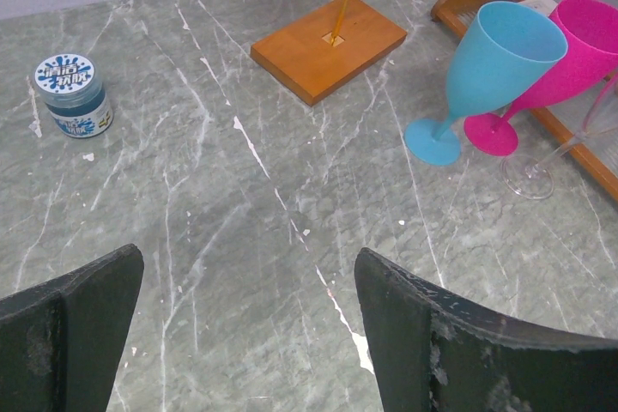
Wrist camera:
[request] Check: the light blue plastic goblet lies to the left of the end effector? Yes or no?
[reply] no
